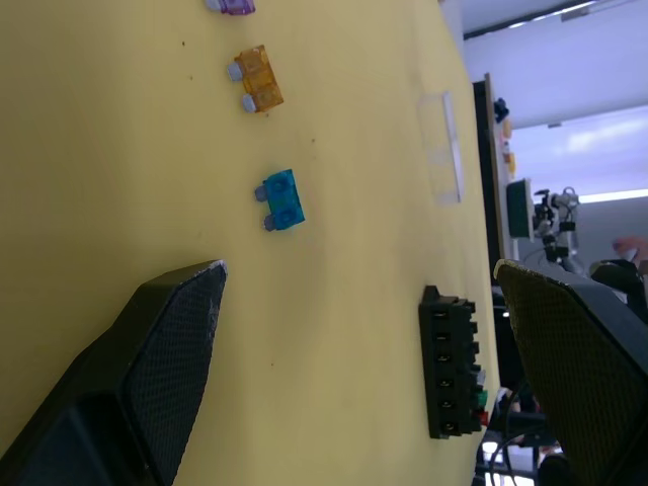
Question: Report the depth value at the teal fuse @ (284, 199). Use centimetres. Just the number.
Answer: 12.6

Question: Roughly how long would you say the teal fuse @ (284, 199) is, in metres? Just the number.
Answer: 0.017

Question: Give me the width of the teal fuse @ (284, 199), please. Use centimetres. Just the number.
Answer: 1.1

